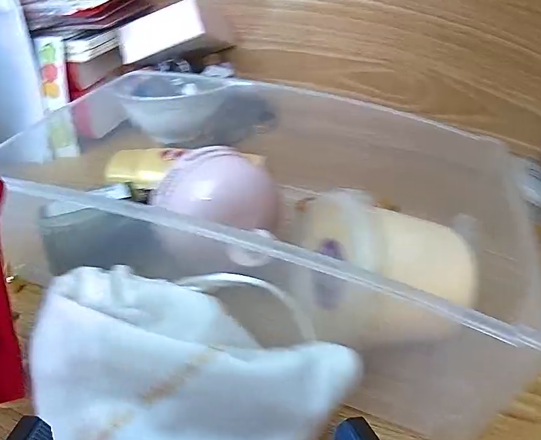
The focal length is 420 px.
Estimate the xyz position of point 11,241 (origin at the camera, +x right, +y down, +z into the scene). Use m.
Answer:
(-0.133, 0.006, 0.189)

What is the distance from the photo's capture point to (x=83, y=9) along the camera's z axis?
266 millimetres

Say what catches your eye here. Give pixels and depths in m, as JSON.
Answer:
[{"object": "white cloth pouch", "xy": [177, 401], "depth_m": 0.116}, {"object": "box", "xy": [436, 299], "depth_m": 0.117}]

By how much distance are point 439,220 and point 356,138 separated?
0.250 feet

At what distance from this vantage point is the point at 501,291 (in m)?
0.157

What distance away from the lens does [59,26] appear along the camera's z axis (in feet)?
0.931

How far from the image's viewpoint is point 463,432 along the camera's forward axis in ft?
0.460

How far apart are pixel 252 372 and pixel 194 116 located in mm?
224

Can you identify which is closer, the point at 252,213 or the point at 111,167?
the point at 252,213

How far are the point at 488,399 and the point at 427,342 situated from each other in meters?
0.036

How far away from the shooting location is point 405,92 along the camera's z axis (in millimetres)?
354

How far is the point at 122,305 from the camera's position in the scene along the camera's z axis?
0.129 metres

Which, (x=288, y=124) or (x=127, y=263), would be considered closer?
(x=127, y=263)

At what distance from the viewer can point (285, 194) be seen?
0.957ft

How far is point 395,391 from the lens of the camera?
147 millimetres

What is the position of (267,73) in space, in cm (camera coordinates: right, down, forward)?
(0.1, -13.7, 37.8)

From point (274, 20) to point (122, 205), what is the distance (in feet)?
0.911
